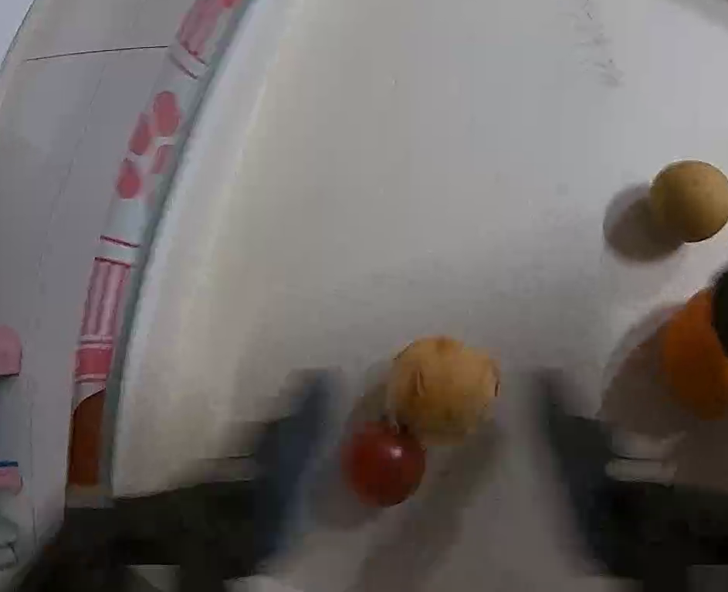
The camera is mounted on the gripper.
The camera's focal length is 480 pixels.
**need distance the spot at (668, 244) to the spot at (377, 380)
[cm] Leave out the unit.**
10.5

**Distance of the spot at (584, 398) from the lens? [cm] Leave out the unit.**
13.5

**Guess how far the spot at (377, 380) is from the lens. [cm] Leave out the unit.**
14.8

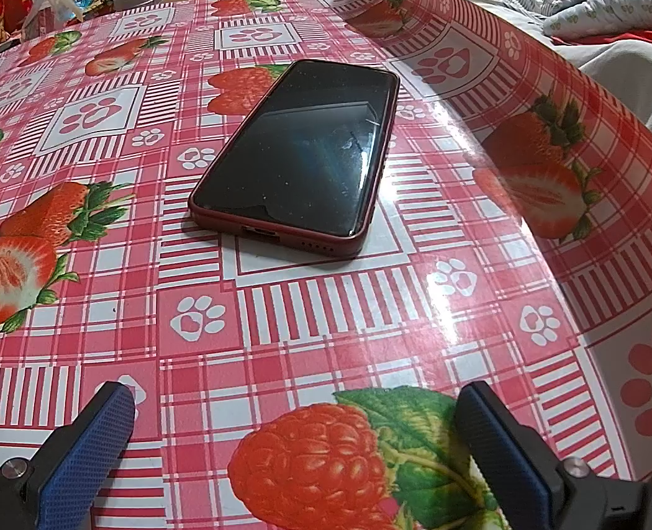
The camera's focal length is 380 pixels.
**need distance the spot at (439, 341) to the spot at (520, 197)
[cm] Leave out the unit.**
10.0

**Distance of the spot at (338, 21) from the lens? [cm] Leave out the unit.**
34.3

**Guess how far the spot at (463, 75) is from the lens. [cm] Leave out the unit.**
23.6

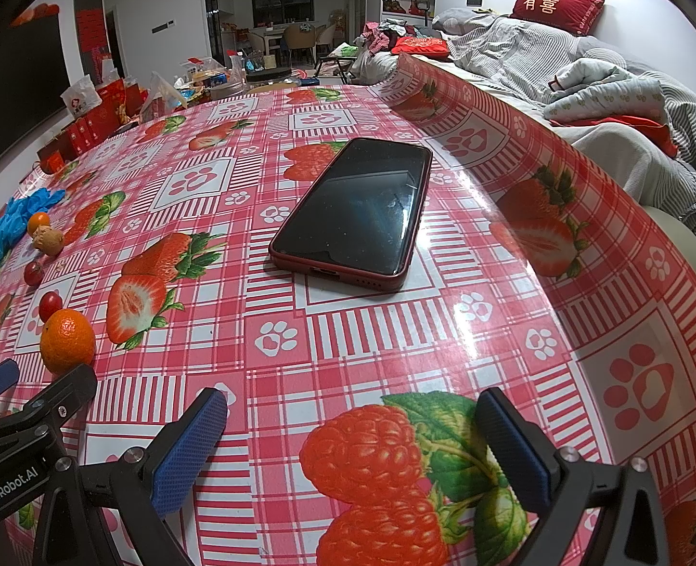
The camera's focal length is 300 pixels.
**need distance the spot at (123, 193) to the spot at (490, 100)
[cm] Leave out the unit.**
37.5

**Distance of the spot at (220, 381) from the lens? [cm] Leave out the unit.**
11.8

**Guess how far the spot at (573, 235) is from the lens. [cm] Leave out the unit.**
14.9

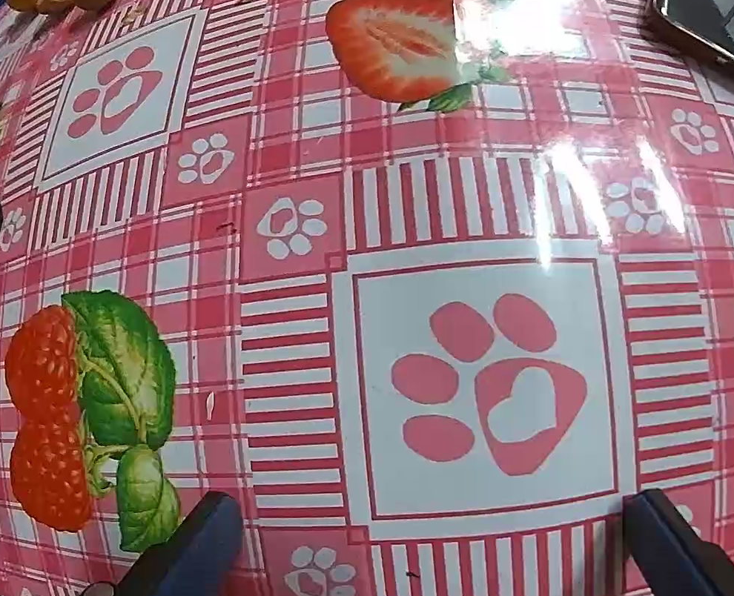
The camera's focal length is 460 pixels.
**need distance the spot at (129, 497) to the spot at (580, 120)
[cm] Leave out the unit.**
17.5

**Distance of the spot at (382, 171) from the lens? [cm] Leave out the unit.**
12.2

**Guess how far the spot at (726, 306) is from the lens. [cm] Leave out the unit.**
10.0

